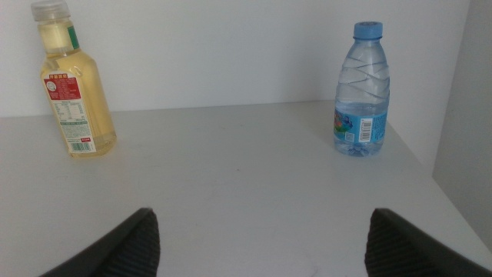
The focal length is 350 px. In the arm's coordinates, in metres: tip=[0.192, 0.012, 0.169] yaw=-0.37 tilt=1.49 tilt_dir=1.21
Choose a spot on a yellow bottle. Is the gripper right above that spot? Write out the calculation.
Yellow bottle: at (75, 91)
Going straight down, the gripper lands: below the image
Offset right in the image ≈ -0.231 m
Offset up in the image ≈ 0.339 m
Image right, in the arm's axes = (cos(yaw), sin(yaw)) = (cos(-0.37), sin(-0.37)) = (0.932, -0.362)
Image up, in the arm's axes = (-sin(yaw), cos(yaw)) = (0.362, 0.932)
Move = offset right · image right + offset up · image up = -0.231 · (0.932, -0.362) + 0.339 · (0.362, 0.932) = (-0.093, 0.400) m
Target = tip + move = (0.192, 0.012) + (-0.093, 0.400) = (0.099, 0.412) m
Length of the move = √((-0.093)² + 0.400²) = 0.411 m
Lined up (within 0.02 m)? 0.411 ≥ 0.02, so no
